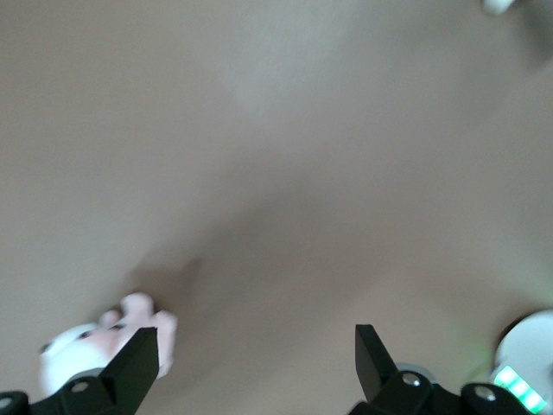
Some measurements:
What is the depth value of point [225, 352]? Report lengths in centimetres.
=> ~59.3 cm
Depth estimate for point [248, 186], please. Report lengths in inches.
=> ~20.2 in
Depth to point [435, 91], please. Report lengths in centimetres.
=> ~48.6 cm
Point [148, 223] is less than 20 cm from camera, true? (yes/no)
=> No
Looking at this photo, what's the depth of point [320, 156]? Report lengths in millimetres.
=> ~505 mm
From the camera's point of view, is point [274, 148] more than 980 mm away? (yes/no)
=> No
